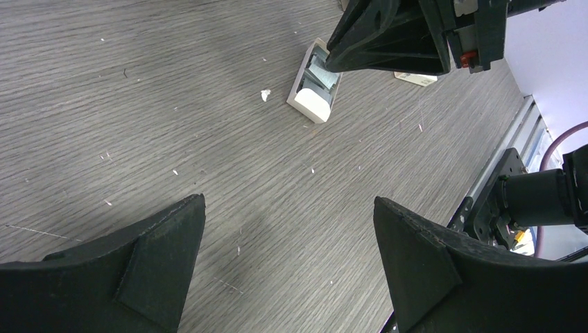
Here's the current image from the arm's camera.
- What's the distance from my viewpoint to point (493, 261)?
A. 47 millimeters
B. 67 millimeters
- B.
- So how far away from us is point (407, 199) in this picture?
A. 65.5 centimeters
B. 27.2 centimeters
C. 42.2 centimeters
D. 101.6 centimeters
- B.
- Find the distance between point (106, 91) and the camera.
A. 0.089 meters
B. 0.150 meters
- B.
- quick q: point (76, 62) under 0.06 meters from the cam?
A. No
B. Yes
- A.
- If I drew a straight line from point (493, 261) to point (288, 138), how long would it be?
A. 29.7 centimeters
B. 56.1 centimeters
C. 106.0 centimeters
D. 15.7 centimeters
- D.
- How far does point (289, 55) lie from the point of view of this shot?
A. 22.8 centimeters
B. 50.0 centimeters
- A.
